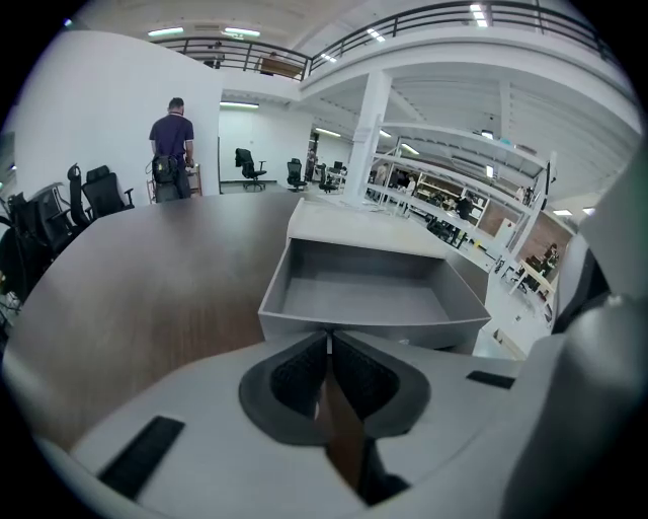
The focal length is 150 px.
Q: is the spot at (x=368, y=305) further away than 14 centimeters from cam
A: yes
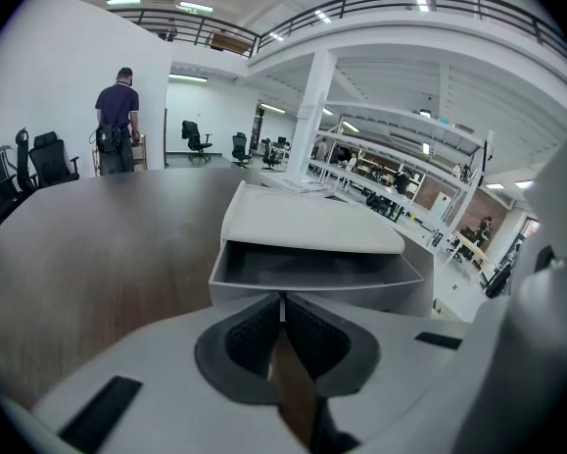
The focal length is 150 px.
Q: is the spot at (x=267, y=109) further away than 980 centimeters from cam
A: no
